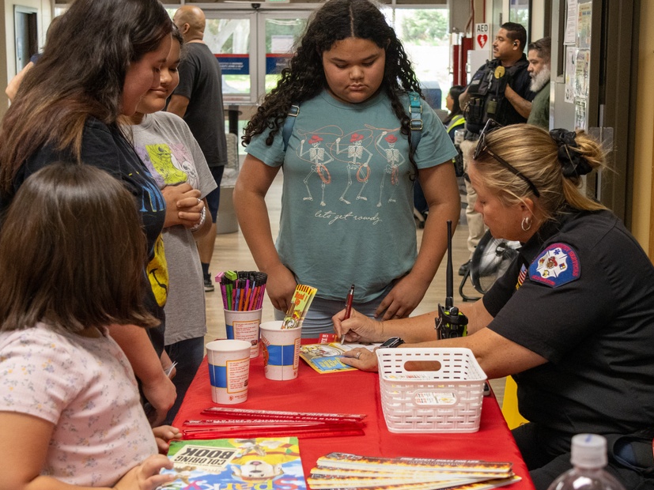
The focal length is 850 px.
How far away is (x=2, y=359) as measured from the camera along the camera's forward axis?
119cm

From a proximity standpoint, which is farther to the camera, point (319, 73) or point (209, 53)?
point (209, 53)

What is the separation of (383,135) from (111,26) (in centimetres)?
92

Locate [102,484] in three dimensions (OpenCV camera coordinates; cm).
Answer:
(-33, 36, 127)

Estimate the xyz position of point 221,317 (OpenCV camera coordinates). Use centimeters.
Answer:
(-64, 44, 520)

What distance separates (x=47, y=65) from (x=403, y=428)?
0.95 meters

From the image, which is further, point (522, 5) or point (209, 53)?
point (522, 5)

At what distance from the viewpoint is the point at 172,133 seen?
229cm

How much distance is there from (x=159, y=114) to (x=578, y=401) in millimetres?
1296

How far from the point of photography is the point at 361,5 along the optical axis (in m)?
2.32

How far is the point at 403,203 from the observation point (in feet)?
7.83

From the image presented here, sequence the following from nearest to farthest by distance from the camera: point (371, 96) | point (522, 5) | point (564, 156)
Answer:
point (564, 156), point (371, 96), point (522, 5)

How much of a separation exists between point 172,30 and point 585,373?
1113 millimetres

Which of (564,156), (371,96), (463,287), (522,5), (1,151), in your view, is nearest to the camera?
(1,151)

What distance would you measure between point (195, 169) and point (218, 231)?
227 inches

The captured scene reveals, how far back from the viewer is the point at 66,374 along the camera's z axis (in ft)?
3.93

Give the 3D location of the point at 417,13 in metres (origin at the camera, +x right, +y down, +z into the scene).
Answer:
(1.49, -3.84, 14.11)

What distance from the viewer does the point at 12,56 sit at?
12.2 meters

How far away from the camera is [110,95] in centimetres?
162

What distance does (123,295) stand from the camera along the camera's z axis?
4.14 ft

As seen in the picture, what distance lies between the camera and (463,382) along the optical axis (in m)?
1.52

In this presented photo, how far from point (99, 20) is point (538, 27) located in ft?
24.2

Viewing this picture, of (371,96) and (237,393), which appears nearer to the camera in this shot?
(237,393)
